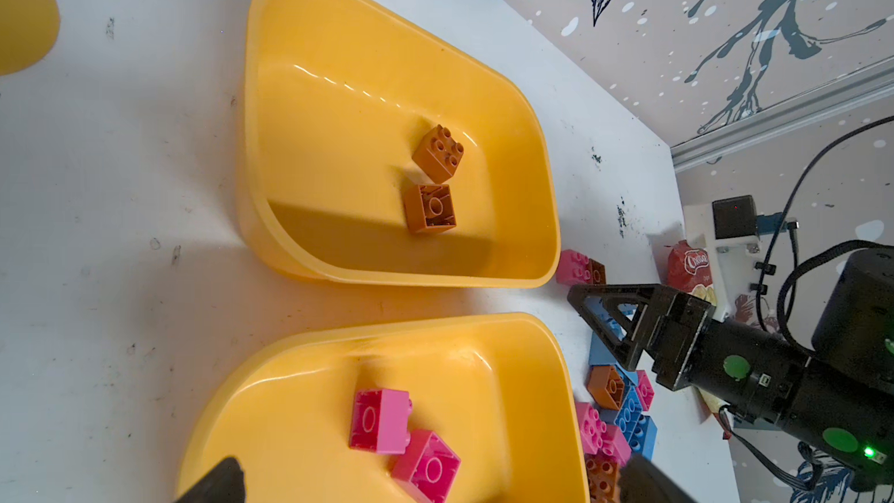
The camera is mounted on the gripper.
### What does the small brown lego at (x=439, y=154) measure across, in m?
0.036

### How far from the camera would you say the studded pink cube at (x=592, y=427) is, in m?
0.365

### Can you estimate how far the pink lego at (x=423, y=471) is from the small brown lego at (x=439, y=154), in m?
0.211

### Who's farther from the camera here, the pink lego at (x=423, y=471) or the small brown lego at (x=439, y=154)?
small brown lego

